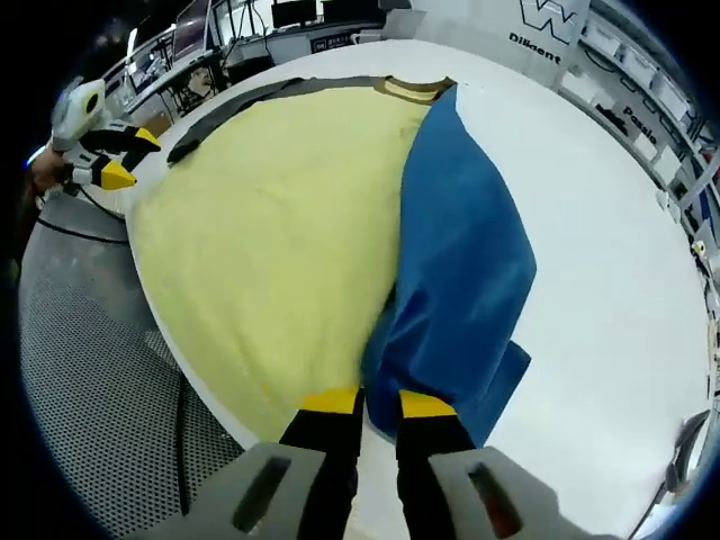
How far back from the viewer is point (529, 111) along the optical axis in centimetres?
22.8

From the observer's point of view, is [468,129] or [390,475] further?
[468,129]

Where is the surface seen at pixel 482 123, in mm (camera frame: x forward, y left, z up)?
(208, -125, 181)

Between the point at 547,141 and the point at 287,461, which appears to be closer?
the point at 287,461

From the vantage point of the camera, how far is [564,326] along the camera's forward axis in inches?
6.16

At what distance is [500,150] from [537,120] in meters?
0.142

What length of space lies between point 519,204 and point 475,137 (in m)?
0.086

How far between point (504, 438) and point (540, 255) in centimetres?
15.5

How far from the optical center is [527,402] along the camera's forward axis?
140 mm

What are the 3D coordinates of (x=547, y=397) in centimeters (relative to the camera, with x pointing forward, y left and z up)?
(14.1, -14.5, -9.8)

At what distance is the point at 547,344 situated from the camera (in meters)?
0.153

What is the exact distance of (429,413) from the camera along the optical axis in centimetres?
8.2

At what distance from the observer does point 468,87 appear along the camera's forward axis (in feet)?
0.755

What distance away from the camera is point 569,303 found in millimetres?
162

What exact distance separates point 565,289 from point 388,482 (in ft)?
0.715

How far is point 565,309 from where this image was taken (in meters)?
0.160

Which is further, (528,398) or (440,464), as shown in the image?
(528,398)
